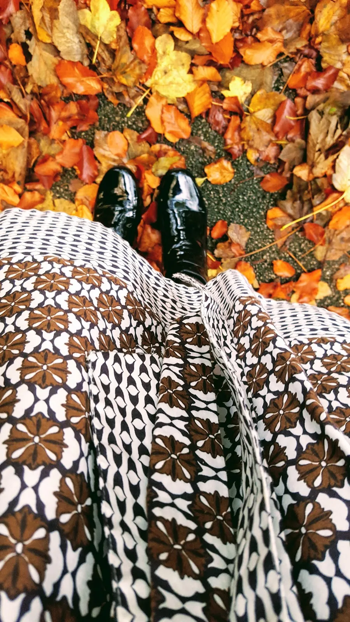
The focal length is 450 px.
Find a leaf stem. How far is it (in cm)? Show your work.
Position in the image: (314, 213)
Opposite edges: (279, 229), (344, 196)
Apparent size = sqrt((344 - 279)^2 + (229 - 196)^2) = 73 px
True size ≈ 15.1 cm
Depth = focal length * true size / apparent size = 450 * 15.1 / 73 = 93.1 cm
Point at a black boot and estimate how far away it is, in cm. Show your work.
Position in the image: (182, 226)
Opposite edges: (176, 168), (189, 275)
Apparent size = sqrt((189 - 176)^2 + (275 - 168)^2) = 108 px
True size ≈ 22.2 cm
Depth = focal length * true size / apparent size = 450 * 22.2 / 108 = 92.5 cm
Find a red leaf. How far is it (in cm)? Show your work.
Position in the image: (78, 77)
Opposite edges: (56, 65), (101, 91)
Apparent size = sqrt((101 - 56)^2 + (91 - 65)^2) = 52 px
True size ≈ 9.9 cm
Depth = focal length * true size / apparent size = 450 * 9.9 / 52 = 85.7 cm
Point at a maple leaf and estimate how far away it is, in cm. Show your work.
Position in the image: (171, 71)
Opposite edges: (165, 34), (175, 99)
Apparent size = sqrt((175 - 165)^2 + (99 - 34)^2) = 66 px
True size ≈ 12.6 cm
Depth = focal length * true size / apparent size = 450 * 12.6 / 66 = 85.9 cm
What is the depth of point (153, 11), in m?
0.812
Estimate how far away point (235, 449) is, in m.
0.460
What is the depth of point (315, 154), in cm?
87.3
